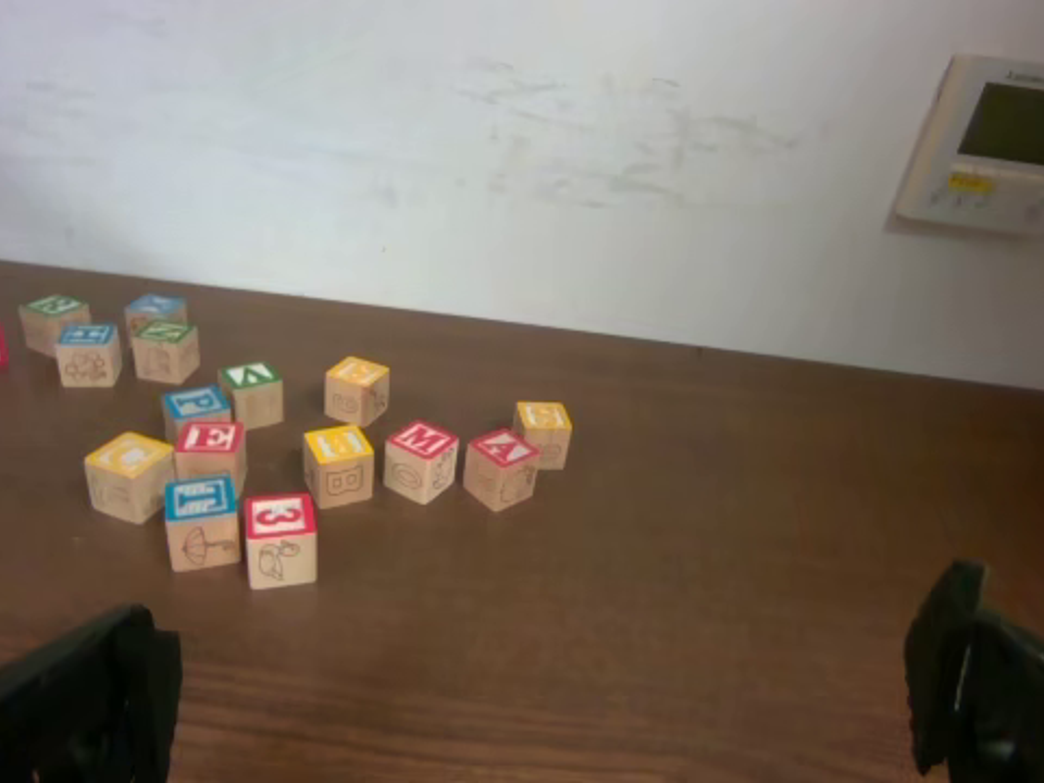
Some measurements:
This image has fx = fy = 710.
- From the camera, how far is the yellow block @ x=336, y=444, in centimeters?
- Roughly 38.2 cm from the viewpoint.
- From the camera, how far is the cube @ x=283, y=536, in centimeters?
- Roughly 31.6 cm from the viewpoint.
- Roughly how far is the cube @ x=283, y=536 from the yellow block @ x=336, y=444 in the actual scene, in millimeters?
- Somewhere around 75 mm.
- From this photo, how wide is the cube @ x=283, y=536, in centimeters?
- 3.0 cm or so.
